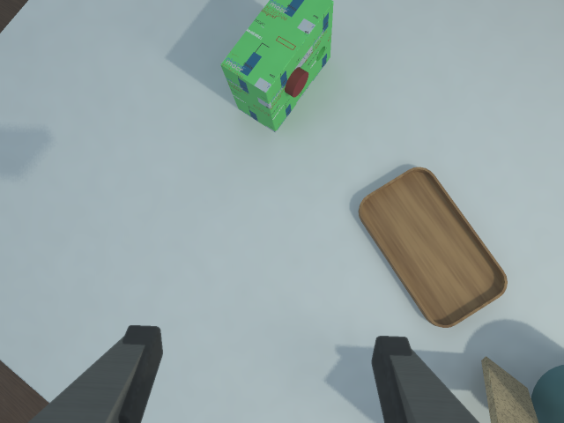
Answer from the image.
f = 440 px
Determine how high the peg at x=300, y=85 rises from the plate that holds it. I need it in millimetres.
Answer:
10
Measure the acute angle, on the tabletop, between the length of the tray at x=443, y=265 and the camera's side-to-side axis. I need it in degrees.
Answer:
59
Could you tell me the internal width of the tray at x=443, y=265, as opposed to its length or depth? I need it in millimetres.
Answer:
85
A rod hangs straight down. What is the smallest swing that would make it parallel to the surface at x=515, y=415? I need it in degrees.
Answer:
26
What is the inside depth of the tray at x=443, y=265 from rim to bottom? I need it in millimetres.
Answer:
10
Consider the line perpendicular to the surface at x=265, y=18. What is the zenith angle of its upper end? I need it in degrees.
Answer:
0
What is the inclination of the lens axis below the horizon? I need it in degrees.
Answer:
78
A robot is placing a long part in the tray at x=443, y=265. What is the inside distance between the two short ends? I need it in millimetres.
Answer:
151
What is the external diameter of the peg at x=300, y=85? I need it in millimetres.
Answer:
28
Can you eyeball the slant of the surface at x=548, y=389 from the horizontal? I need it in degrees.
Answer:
90
